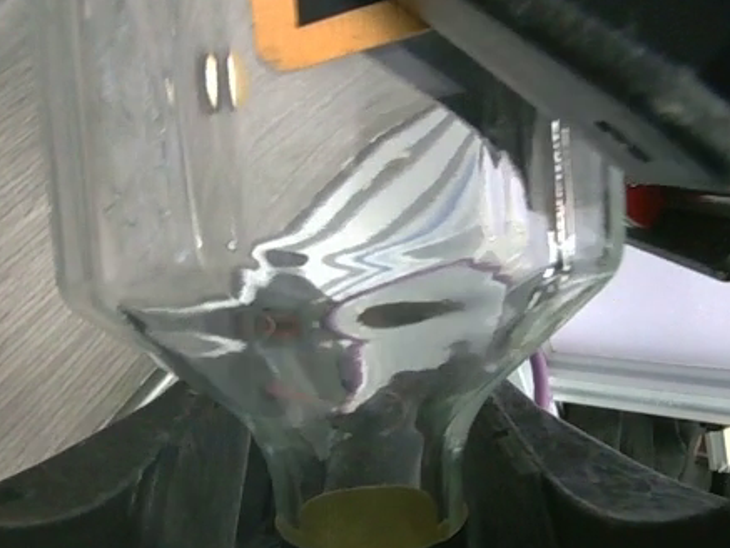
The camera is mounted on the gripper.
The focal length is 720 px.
What distance separates the spot at (390, 45) from the camera? Give it in inches. Roughly is fine. Format: JSON -> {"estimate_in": 3}
Checking: how far is the spot at (228, 4) from my camera right now? Give it in inches. Roughly is fine. Format: JSON -> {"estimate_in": 3}
Say the depth of the spot at (505, 177). Give it in inches. Roughly is fine. Format: JSON -> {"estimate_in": 3}
Estimate how far from the lens the spot at (283, 269) is. Give it in inches. Roughly is fine. Format: JSON -> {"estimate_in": 3}
Quick one: depth of the spot at (433, 498)? Give it in inches. Roughly is fine. Format: JSON -> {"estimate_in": 4}
What is the distance between the camera and the spot at (351, 192)? Give it in inches. Roughly is fine. Format: JSON -> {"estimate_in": 3}
